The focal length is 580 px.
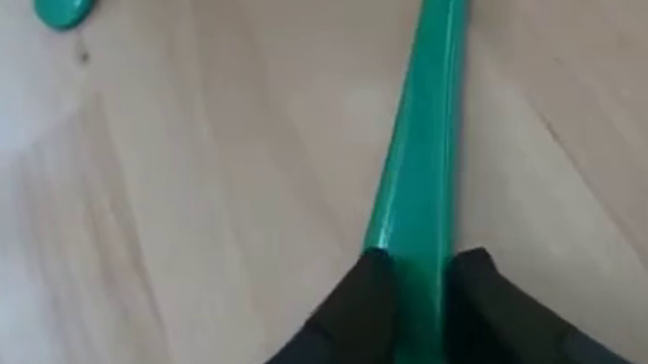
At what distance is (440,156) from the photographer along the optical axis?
4.22 inches

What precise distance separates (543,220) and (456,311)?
0.026m

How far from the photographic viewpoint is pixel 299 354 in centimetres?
6.5

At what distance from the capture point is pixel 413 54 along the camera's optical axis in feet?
0.377

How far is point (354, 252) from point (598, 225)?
1.85 inches

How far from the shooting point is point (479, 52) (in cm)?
11.4

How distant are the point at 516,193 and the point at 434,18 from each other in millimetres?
38

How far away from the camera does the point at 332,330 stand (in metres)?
0.071

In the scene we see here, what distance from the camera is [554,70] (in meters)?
0.108

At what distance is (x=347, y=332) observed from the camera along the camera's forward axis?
2.75 inches

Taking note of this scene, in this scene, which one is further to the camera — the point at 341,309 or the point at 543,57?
the point at 543,57

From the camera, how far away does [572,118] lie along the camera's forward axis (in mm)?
105

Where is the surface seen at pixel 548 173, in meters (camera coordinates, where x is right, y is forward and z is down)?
(0.042, 0.104, -0.001)

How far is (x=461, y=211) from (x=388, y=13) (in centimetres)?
4.9

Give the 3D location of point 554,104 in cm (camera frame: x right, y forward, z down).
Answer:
(4.4, 10.7, -1.5)

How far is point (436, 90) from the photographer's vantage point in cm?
11.0

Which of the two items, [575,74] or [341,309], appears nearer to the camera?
[341,309]

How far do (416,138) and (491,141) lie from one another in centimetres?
1.5

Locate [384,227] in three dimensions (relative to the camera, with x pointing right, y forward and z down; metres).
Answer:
(0.011, 0.107, 0.008)

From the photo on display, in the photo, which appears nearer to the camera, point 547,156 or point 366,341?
point 366,341
